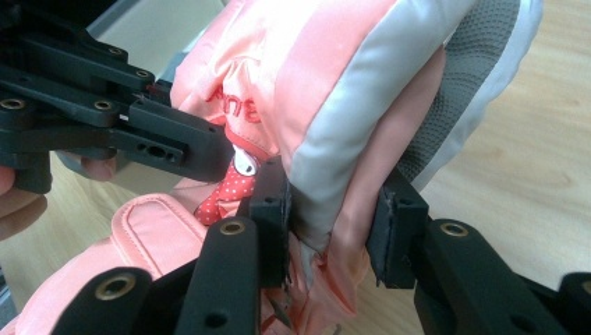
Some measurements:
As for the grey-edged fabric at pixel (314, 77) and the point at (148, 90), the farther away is the point at (148, 90).
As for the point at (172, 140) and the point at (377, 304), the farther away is the point at (377, 304).
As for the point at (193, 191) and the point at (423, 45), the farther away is the point at (193, 191).
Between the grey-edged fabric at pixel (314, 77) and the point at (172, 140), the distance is two inches.
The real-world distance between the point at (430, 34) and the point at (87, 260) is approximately four inches.
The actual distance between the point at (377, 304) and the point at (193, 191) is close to six inches.
